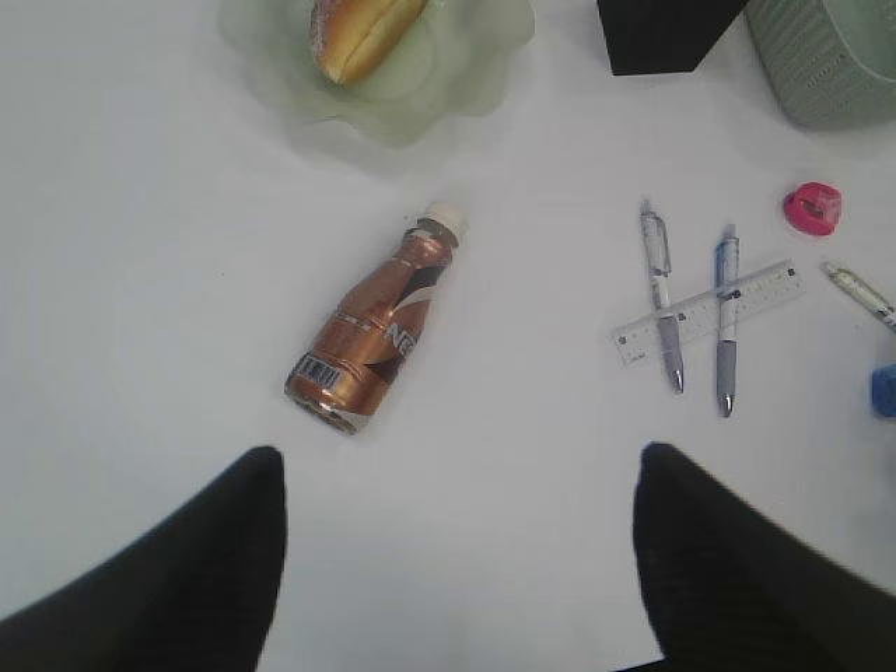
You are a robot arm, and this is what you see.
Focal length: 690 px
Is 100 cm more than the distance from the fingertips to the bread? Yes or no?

Yes.

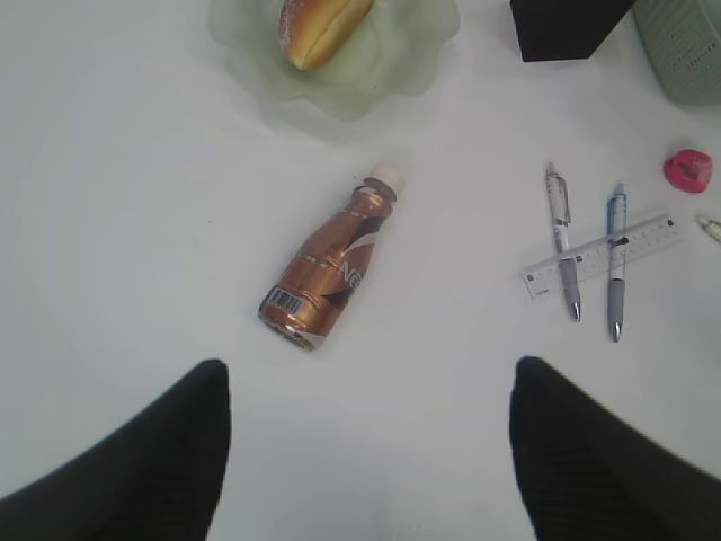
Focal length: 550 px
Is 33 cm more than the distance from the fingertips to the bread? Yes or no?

No.

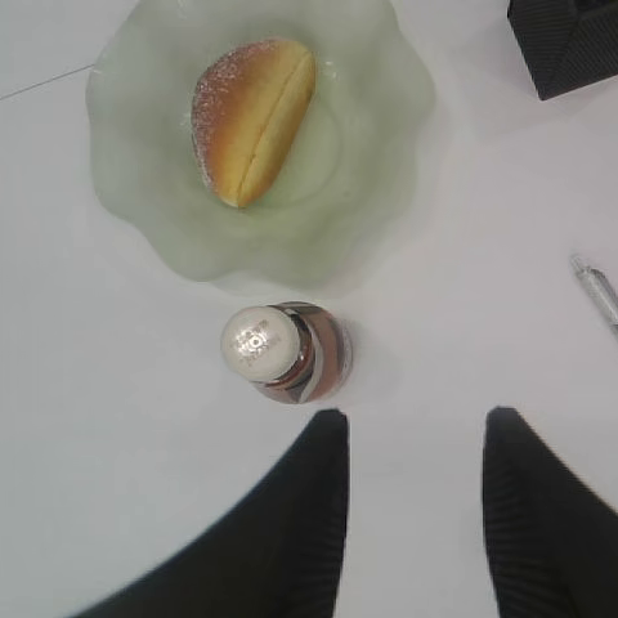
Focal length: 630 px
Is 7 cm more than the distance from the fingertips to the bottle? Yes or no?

No.

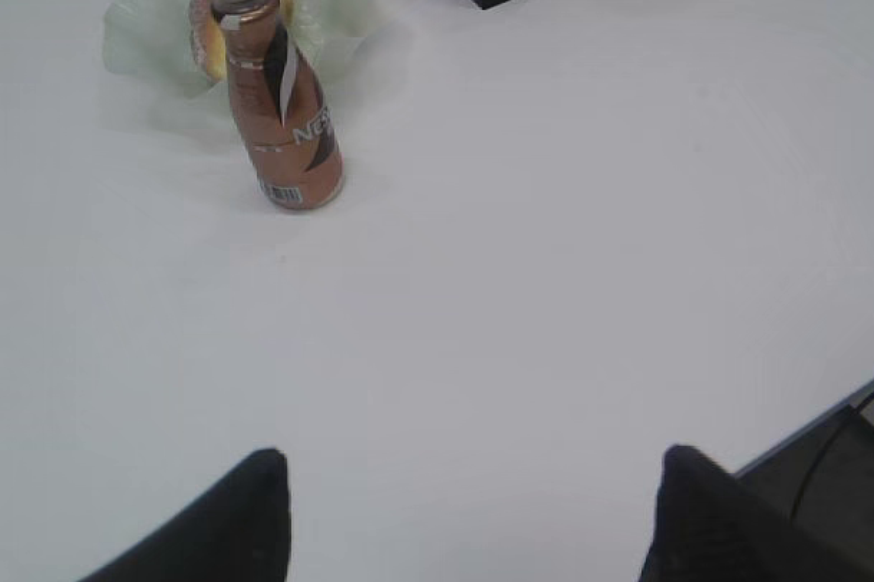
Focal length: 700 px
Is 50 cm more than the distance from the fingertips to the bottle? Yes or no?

Yes.

